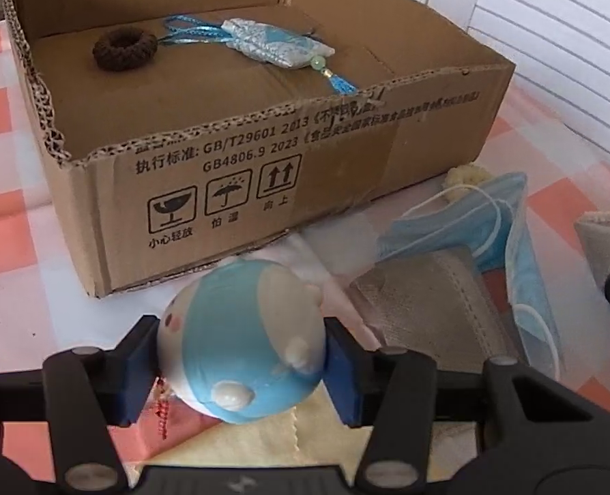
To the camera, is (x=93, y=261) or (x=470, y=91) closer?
(x=93, y=261)

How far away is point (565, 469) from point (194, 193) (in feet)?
0.53

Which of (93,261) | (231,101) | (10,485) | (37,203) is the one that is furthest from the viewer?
(231,101)

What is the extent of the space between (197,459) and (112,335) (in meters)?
0.07

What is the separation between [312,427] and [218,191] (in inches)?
3.84

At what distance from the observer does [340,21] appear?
0.38m

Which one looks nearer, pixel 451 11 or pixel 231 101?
pixel 231 101

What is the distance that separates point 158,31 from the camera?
355 mm

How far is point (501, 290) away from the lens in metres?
0.24

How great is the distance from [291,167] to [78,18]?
9.72 inches

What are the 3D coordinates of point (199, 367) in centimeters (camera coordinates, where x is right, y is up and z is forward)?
(-2.5, -3.0, 12.0)

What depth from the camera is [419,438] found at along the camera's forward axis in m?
0.07

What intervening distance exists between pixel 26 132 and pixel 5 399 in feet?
0.78

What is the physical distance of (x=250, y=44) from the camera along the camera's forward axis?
1.057ft

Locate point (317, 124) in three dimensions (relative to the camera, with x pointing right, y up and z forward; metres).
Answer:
(0.006, 0.050, 0.203)

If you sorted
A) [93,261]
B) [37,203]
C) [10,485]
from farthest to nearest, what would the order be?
[37,203], [93,261], [10,485]

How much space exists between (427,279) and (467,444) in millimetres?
75

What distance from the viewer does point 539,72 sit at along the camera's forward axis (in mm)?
466

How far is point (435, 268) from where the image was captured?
0.23 metres

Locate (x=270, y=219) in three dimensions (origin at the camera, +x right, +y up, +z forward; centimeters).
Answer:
(-1.6, 1.3, 23.1)

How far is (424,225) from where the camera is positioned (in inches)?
9.22

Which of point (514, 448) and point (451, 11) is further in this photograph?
point (451, 11)

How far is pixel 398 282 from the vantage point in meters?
0.22
